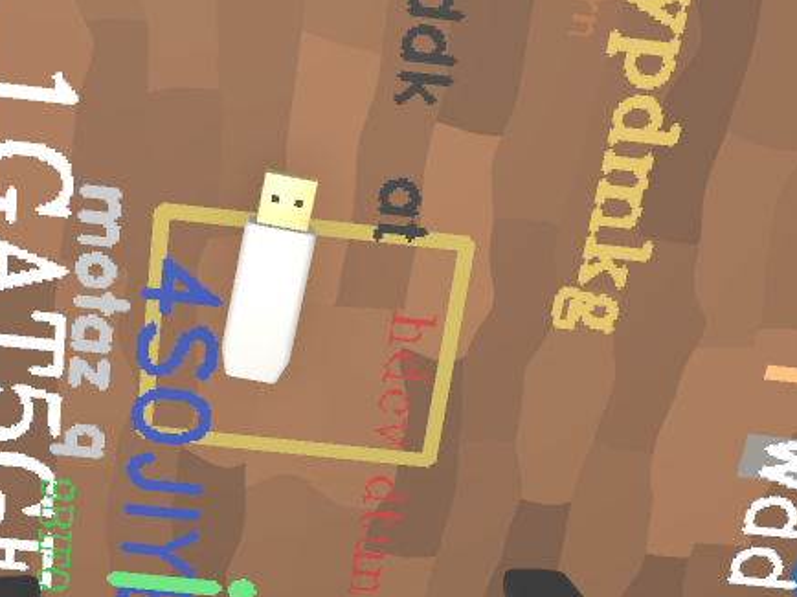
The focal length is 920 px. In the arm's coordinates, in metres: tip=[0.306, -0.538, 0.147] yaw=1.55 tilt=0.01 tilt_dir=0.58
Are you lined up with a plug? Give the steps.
Plug: pixel (270, 278)
Where the gripper would land: (272, 271)
Error right in the image ≈ 0.000 m
Error up in the image ≈ -0.001 m
Image right, in the arm's axes = (cos(yaw), sin(yaw)) = (cos(1.55), sin(1.55)) = (0.021, 1.000)
Image up, in the arm's axes = (-sin(yaw), cos(yaw)) = (-1.000, 0.021)
Move = error right × image right + error up × image up = 0.000 × (0.021, 1.000) + (-0.001) × (-1.000, 0.021) = (0.001, 0.000) m
Target = tip + move = (0.306, -0.538) + (0.001, 0.000) = (0.307, -0.538) m
Length of the move = √(0.001² + 0.000²) = 0.001 m
Lined up (within 0.02 m)? 0.001 < 0.02, so yes
